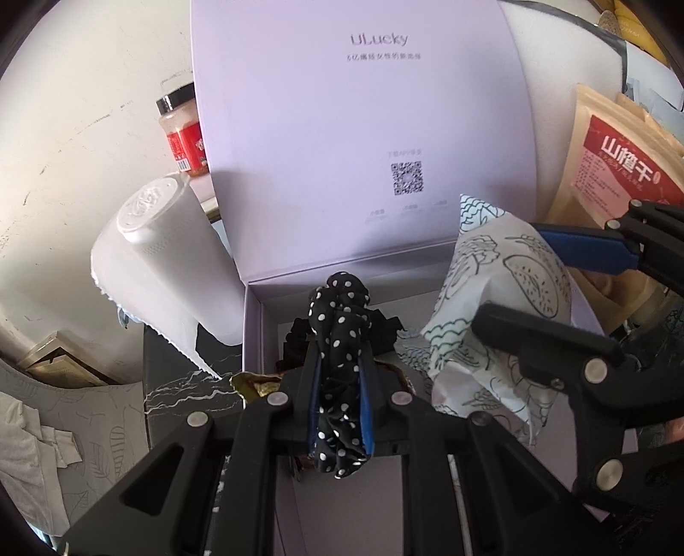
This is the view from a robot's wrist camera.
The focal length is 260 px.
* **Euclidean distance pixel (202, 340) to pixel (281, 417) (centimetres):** 16.8
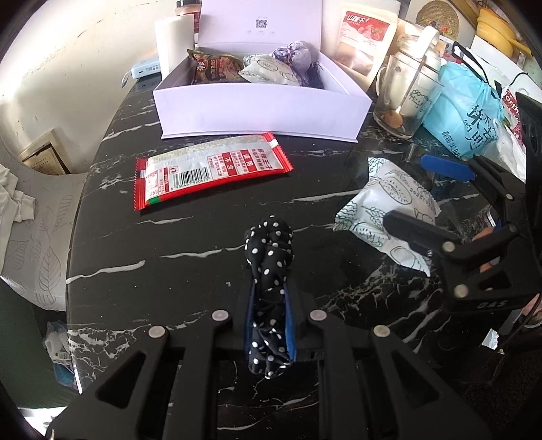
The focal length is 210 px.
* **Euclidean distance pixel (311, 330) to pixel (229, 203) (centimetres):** 11.5
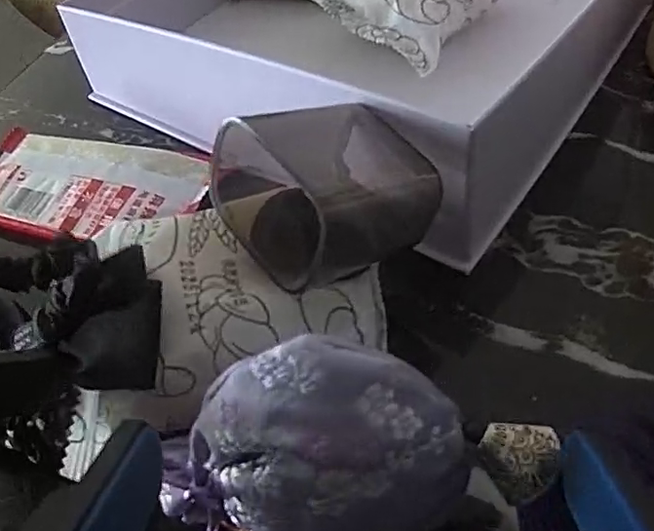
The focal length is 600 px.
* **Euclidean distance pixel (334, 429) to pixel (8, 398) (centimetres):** 8.4
